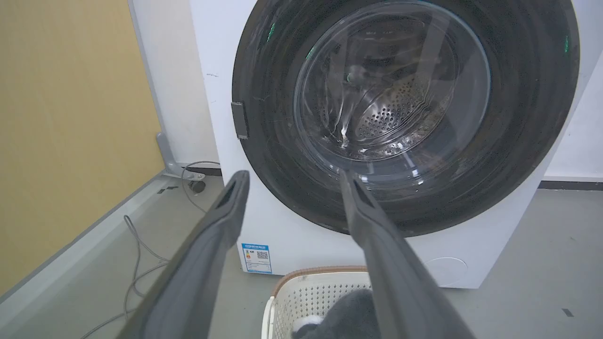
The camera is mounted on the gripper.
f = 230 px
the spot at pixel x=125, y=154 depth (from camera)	84.1 centimetres
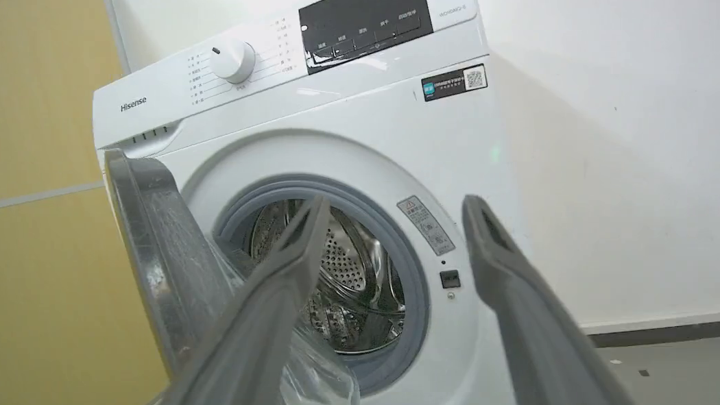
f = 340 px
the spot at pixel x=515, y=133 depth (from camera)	75.7 centimetres
